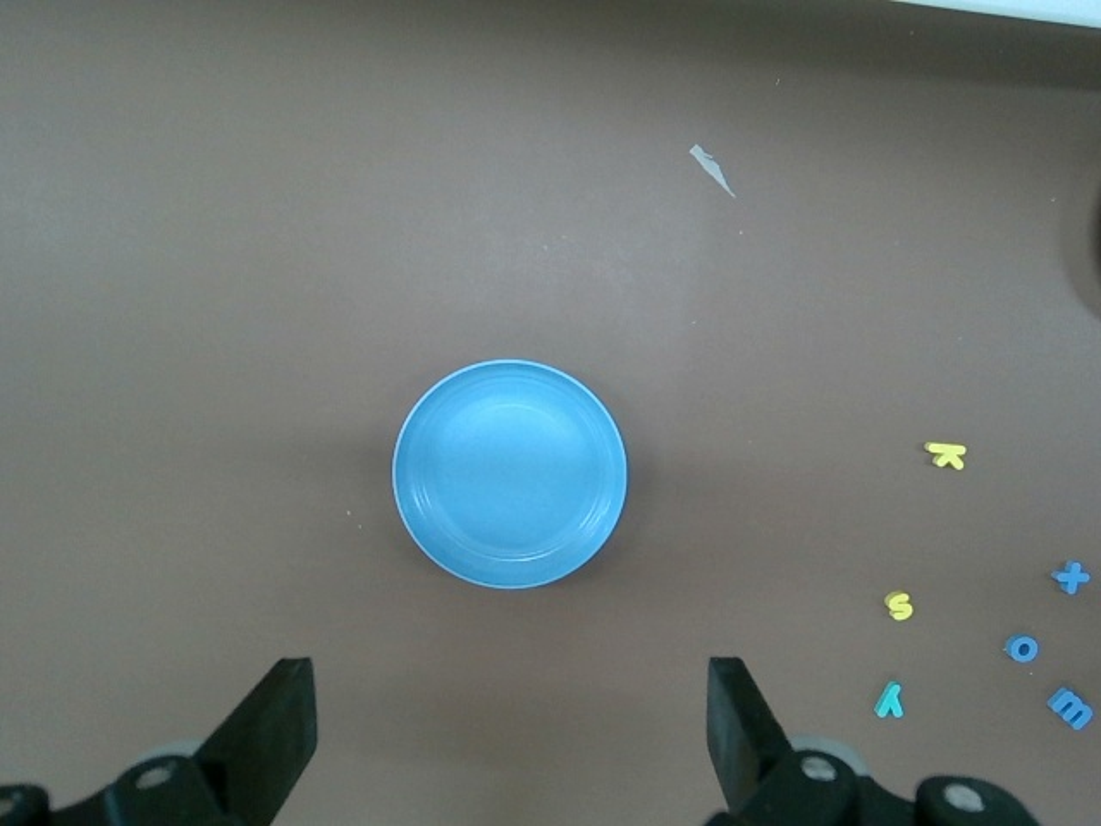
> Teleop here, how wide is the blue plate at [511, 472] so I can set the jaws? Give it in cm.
roughly 19.9 cm
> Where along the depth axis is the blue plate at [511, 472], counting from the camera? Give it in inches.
Around 22.9 in.
